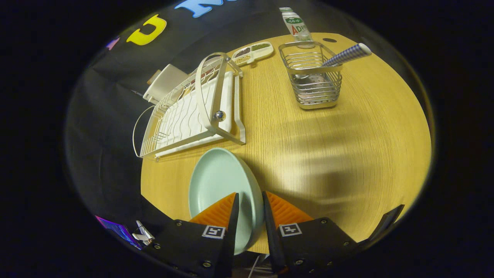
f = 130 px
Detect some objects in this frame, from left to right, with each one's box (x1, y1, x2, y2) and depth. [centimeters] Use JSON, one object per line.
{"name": "white dish rack", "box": [132, 53, 245, 161], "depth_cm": 15.1}
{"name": "white plastic container", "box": [143, 64, 188, 105], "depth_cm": 40.1}
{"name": "white divided tray", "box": [155, 71, 233, 157], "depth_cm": 34.8}
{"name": "white divided tray", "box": [232, 41, 274, 66], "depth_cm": 32.2}

